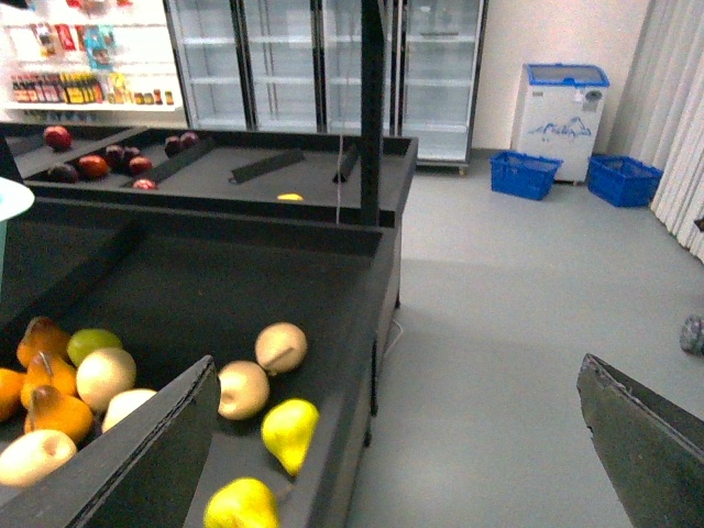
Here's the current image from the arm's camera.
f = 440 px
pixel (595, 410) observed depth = 9.3 centimetres
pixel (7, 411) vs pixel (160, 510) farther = pixel (7, 411)
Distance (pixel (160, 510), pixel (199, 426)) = 1.7 centimetres
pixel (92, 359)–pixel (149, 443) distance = 65.9 centimetres
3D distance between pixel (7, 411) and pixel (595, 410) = 74.1 centimetres
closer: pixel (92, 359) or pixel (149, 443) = pixel (149, 443)
